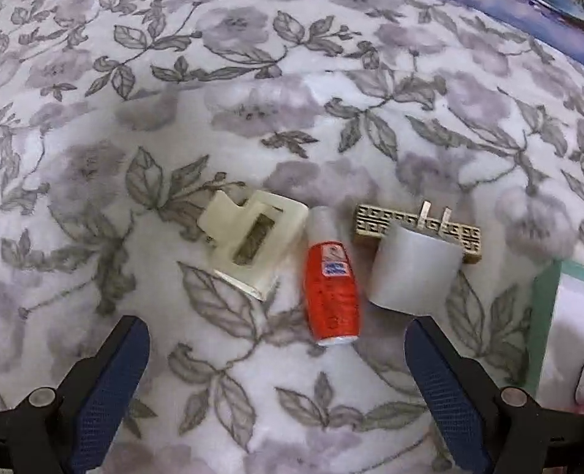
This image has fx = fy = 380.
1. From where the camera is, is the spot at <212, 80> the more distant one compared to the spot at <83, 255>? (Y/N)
Y
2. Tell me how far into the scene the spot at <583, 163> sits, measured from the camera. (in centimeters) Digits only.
25.2
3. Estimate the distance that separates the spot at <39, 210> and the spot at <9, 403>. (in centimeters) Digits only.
13.4
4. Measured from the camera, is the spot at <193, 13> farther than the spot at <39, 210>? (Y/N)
Y
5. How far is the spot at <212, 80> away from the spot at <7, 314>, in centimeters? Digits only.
22.7
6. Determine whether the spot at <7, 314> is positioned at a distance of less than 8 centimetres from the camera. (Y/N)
N
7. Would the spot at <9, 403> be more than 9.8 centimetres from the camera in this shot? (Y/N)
Y
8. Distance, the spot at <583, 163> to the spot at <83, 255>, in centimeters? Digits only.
39.5
